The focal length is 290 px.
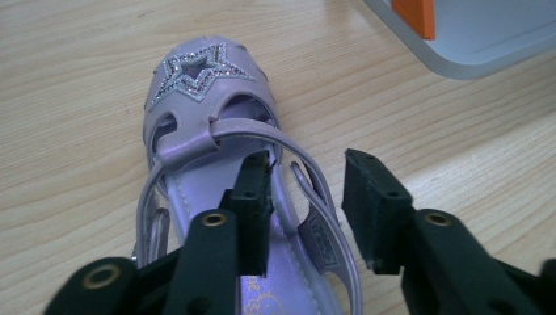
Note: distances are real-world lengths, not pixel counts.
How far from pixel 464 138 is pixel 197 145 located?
0.476 feet

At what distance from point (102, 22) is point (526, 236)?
316mm

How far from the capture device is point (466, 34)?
0.597ft

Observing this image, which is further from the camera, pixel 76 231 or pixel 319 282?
pixel 76 231

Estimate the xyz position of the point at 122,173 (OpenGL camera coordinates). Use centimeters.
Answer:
(-9.0, -0.9, -16.4)

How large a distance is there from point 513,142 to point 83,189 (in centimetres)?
24.2

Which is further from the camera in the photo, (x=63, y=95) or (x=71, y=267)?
(x=63, y=95)

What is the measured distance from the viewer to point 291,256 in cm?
13.0

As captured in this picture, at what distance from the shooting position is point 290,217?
122mm

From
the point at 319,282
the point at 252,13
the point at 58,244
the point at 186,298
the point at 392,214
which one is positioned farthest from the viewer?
the point at 252,13

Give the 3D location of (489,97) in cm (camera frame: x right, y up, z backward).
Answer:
(12.7, 3.6, -16.9)

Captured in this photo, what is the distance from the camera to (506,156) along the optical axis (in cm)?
15.1

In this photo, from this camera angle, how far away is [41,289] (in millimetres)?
137

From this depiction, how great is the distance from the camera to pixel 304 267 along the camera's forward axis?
12.8 centimetres

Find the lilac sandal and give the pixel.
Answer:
(209,124)

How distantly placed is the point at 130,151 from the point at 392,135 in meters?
0.155

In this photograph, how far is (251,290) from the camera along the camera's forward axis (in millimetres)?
123

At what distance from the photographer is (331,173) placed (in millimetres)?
155
